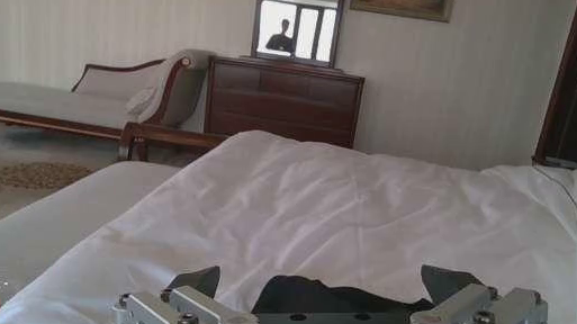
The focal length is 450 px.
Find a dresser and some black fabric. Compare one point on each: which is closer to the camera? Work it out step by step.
Dresser: pixel (301, 102), depth ≈ 324.4 cm
Black fabric: pixel (287, 294), depth ≈ 60.0 cm
Compare the depths: 60.0 < 324.4
Answer: black fabric
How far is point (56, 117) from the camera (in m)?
3.21
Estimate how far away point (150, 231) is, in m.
0.77
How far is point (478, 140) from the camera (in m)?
3.67
